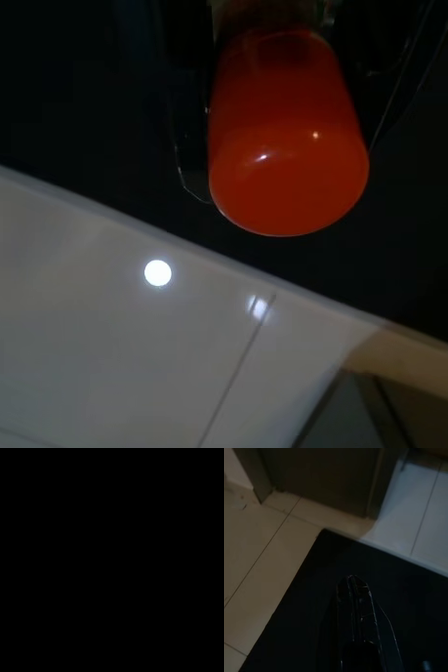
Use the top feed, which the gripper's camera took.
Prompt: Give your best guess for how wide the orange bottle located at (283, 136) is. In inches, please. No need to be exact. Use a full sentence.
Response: The orange bottle located at (283, 136) has a width of 1 inch.

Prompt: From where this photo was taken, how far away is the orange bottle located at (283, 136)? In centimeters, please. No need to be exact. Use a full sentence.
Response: From where the picture was taken, the orange bottle located at (283, 136) is about 6 centimeters away.

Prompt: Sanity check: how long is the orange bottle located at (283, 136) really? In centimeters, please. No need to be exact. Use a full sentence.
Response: At its longest, the orange bottle located at (283, 136) measures roughly 4 centimeters.

